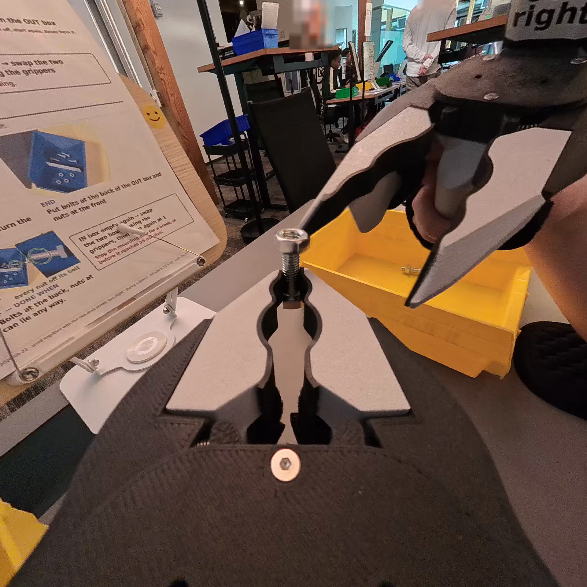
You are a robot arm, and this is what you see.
**Question:** How much farther from the viewer is point (x=532, y=412) than the bolt at pixel (x=290, y=273) in inches? Answer in JSON.
**Answer:** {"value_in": 5.3}

**Question:** How much farther from the viewer is point (x=286, y=399) than point (x=474, y=90) in inches? Answer in JSON.
**Answer:** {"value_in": 7.2}

**Question:** How much farther from the viewer is point (x=156, y=164) than point (x=474, y=259) in inches? Answer in JSON.
**Answer:** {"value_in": 8.0}

**Question:** How much farther from the viewer is point (x=476, y=60) than point (x=488, y=559) in inches? Answer in JSON.
**Answer:** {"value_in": 4.1}

**Question:** If you stretched a string from the bolt at pixel (x=290, y=273) straight to point (x=488, y=559), how long would it be in inches? Answer in JSON.
**Answer:** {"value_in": 4.3}

**Question:** How far are point (x=532, y=412) and point (x=286, y=399) from each other in inches? Answer in JSON.
**Answer:** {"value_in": 10.5}

